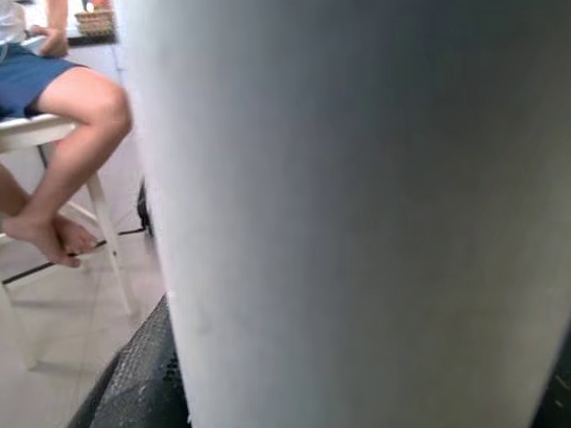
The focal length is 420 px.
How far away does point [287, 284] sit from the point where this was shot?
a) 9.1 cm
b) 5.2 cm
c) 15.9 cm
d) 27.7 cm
b
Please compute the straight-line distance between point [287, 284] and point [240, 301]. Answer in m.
0.007 m
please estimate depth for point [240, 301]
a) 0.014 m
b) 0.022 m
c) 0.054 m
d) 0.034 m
c
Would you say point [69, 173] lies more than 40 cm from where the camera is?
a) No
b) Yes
b
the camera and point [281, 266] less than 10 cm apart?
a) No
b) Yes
b
